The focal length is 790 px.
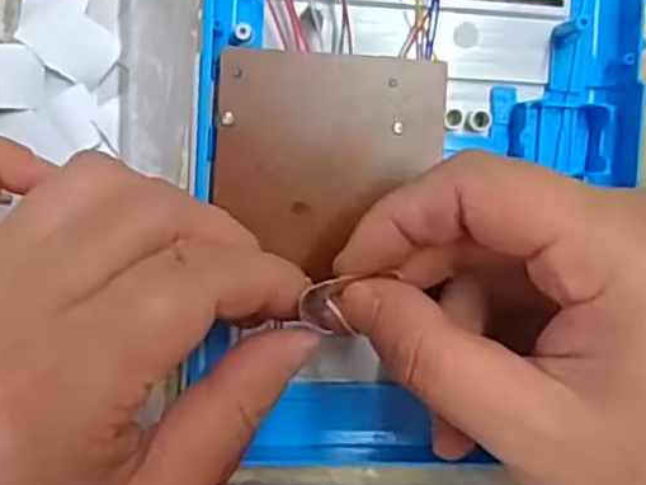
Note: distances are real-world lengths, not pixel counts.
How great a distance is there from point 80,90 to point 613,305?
18.1 cm

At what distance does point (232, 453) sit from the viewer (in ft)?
0.648

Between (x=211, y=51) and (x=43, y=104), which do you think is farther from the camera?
(x=43, y=104)

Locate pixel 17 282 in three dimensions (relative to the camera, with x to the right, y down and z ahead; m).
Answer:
(-0.068, 0.009, 0.178)

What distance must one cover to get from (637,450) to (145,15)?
179 millimetres

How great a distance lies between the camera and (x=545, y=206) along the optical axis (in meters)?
0.168

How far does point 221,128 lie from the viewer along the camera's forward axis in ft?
0.760

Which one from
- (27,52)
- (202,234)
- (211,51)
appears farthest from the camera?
(27,52)

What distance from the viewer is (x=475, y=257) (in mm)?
202

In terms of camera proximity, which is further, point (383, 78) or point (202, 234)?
point (383, 78)

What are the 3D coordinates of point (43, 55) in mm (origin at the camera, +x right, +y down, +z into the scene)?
(-91, -61, 257)

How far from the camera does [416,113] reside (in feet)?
0.775

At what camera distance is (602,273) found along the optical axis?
162 mm

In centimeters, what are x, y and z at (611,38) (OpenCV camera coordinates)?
(9.0, -6.4, 24.4)

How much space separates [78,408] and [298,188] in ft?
0.322

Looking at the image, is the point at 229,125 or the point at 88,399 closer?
the point at 88,399

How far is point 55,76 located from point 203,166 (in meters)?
0.070

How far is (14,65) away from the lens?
25.4cm

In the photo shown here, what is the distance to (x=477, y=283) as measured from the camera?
0.692 feet

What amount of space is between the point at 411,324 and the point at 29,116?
14.7 cm

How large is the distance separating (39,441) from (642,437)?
12.3 centimetres

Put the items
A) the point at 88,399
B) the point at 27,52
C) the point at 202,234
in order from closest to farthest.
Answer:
the point at 88,399 < the point at 202,234 < the point at 27,52

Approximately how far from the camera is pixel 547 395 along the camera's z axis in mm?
173
